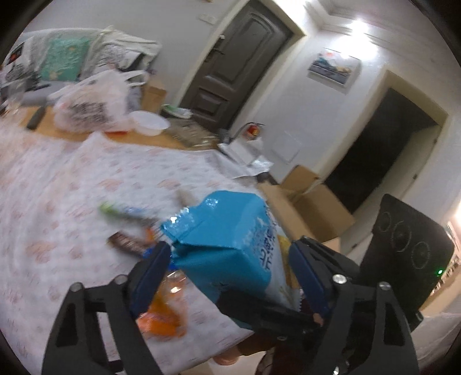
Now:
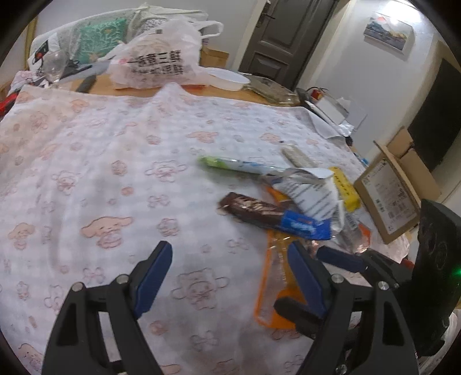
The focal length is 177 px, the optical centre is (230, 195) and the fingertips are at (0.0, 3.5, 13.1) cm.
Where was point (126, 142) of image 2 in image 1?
[55, 187]
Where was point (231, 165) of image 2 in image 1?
[119, 211]
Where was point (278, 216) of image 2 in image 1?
[140, 252]
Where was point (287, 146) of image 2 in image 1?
[182, 190]
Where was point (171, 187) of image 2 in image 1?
[81, 225]
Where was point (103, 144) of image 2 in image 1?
[42, 184]
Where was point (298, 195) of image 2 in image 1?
[161, 236]
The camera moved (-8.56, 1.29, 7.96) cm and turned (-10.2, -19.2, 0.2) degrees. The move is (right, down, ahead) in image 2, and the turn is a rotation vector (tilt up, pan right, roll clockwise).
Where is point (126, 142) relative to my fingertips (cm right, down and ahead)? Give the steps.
In image 1: (55, 187)
Lens distortion: too large to triangulate
Estimated depth ≈ 17.9 cm
Right of the camera ≈ -12.4 cm
Down from the camera ≈ -6.4 cm
Offset = (right, down, depth) − fingertips = (-12.4, -6.4, 17.9) − (0.0, 3.5, 13.1) = (-12.4, -9.9, 4.8) cm
Would closing now pinch that exact spot? no
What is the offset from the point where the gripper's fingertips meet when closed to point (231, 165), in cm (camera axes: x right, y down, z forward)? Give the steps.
In image 1: (119, 211)
Lens distortion: too large to triangulate
Estimated depth ≈ 20.4 cm
Right of the camera = (x − centre x) × depth / focal length = (231 − 230) × 20.4 / 177 = 0.1 cm
Down from the camera = (y − centre y) × depth / focal length = (165 − 195) × 20.4 / 177 = -3.5 cm
Offset = (right, down, depth) − fingertips = (0.1, -3.5, 20.4) − (0.0, 3.5, 13.1) = (0.1, -7.0, 7.3) cm
Would closing now pinch that exact spot? no
